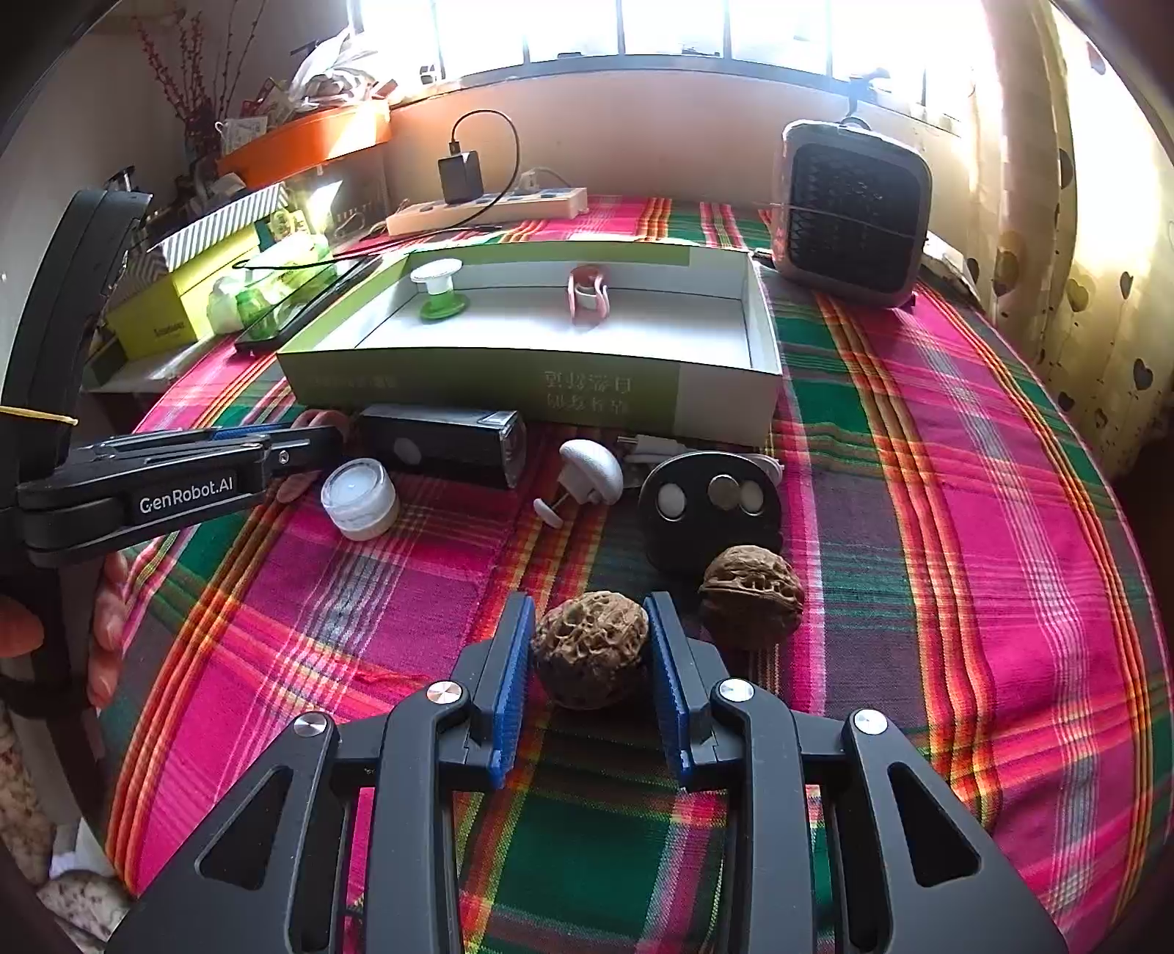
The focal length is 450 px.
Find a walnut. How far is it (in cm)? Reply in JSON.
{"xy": [588, 643], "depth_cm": 9.7}
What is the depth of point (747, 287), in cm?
23.7
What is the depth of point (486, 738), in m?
0.070
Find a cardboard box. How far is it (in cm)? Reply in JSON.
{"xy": [690, 312], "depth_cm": 24.6}
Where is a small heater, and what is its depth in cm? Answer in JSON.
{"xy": [850, 213], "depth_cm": 22.2}
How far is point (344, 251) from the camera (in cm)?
48.0
